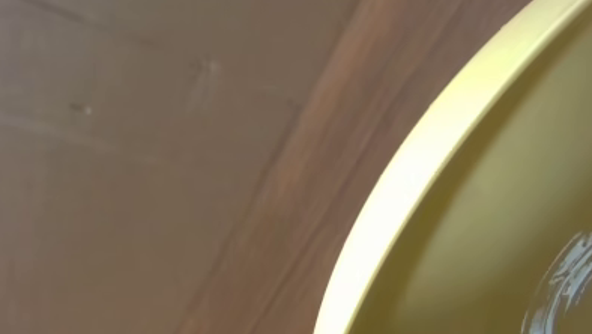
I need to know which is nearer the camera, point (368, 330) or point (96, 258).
point (368, 330)
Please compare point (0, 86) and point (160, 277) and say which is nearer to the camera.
point (0, 86)
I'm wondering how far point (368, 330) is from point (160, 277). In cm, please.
67.9
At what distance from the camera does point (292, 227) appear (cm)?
55.7
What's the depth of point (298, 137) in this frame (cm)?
60.6
